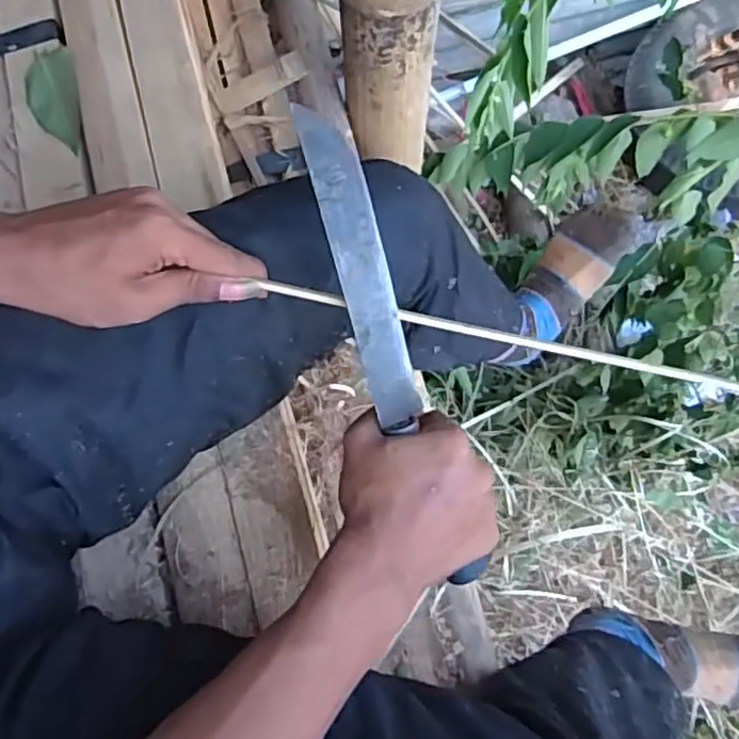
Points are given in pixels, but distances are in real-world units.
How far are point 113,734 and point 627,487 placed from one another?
37.05 inches

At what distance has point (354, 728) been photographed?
1.185 ft

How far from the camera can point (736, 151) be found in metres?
0.710

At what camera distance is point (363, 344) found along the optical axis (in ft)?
1.239

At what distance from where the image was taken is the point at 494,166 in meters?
0.829

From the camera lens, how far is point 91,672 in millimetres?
379

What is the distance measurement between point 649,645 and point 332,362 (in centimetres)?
44.5

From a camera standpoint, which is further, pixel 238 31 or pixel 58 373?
pixel 238 31

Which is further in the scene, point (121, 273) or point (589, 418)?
point (589, 418)

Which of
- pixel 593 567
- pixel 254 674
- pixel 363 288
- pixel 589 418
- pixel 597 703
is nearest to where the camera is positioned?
pixel 254 674

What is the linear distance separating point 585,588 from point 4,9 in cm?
106.9

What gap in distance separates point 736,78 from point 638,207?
0.395 meters

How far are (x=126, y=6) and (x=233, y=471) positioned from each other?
43.5cm

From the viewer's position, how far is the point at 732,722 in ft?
3.415

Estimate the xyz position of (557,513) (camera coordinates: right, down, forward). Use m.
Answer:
(0.299, 0.227, 1.088)

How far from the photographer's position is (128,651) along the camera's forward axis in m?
0.391

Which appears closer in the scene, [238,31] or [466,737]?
[466,737]

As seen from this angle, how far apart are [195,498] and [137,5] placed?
443 millimetres

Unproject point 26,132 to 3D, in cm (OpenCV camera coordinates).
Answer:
(-29.6, -20.5, 57.0)

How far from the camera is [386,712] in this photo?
1.214 ft

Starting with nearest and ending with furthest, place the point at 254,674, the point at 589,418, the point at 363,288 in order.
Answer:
the point at 254,674 < the point at 363,288 < the point at 589,418

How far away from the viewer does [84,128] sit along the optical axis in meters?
0.554

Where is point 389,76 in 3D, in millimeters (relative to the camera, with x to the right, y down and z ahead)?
(17, -247, 550)
